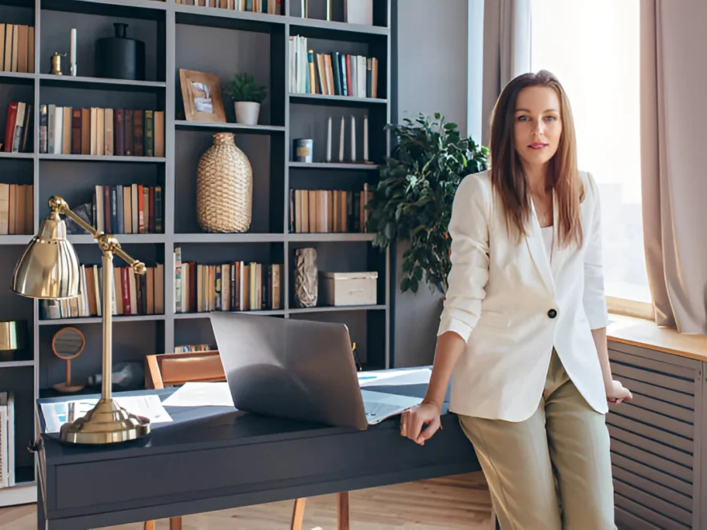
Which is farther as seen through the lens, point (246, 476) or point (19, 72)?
point (19, 72)

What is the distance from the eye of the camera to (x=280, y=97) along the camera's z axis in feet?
12.7

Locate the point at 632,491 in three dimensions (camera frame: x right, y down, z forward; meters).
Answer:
(1.05, 0.85, 2.83)

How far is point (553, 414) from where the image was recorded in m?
1.67

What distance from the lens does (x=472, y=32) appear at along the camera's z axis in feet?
14.3

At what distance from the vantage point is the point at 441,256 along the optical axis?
3.77 meters

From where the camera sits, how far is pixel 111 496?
141 cm

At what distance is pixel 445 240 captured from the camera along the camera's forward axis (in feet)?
12.3

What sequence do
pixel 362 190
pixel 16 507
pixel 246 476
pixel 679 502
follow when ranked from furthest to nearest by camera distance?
pixel 362 190, pixel 16 507, pixel 679 502, pixel 246 476

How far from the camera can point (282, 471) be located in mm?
1537

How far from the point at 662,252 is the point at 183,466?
2.34 metres

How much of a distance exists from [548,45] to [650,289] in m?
1.50

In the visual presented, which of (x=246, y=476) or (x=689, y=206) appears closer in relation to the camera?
(x=246, y=476)

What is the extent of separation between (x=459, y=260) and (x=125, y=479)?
0.84 meters

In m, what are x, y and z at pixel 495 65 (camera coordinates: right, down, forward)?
(0.76, -1.07, 4.05)

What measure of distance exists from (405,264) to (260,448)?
94.5 inches

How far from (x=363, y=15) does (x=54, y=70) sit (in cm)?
159

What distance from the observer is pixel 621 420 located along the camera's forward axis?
2862 millimetres

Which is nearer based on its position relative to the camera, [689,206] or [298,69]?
[689,206]

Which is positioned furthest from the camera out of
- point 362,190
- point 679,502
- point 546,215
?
point 362,190

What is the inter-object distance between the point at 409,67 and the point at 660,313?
192 cm

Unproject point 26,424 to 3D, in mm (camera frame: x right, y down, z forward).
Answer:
(-1605, 782, 3747)

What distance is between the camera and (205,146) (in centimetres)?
397
